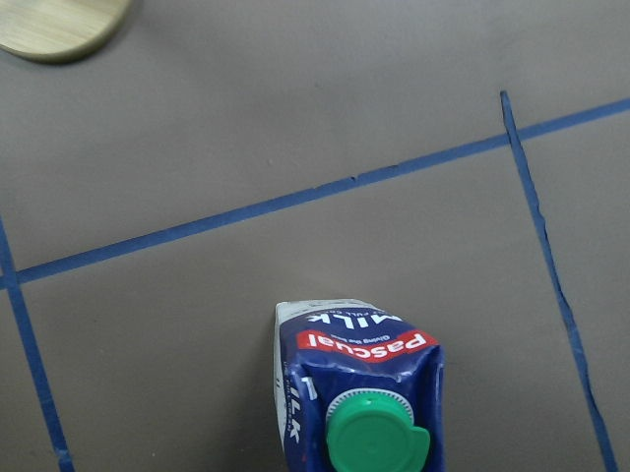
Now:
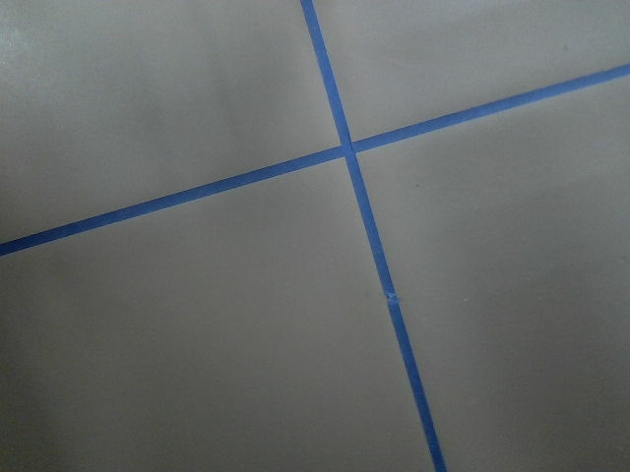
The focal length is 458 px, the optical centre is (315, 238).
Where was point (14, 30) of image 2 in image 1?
out of view
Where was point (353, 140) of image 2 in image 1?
[16, 270]
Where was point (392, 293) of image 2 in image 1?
[64, 450]
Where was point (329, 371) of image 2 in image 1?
out of view
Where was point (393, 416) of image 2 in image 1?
out of view
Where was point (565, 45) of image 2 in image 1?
[265, 161]
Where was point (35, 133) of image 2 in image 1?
out of view
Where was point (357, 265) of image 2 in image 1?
[21, 416]
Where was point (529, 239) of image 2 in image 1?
[226, 381]
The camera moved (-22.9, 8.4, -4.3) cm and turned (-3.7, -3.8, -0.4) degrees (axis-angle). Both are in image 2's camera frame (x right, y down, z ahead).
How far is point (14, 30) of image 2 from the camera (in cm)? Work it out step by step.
Same point in image 1: out of view, so can't triangulate
Depth ~ 38.8 cm
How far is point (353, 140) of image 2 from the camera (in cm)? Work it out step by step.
Same point in image 1: (16, 270)
Lens distortion: small
Corrected for the turn = (16, 270) rotated by (3.7, 3.8, 0.4) degrees = (58, 238)
Shift in x = 58 - 353 = -295 px
Pixels from centre = 58 - 315 = -257 px
Depth = (focal length * move right - pixels from centre * move ahead) / shift = (458 * (-22.9) - (-257) * (-4.3)) / (-295) = (-10488.2 - 1105.1) / (-295) = -11593.3 / (-295) = 39.3 cm
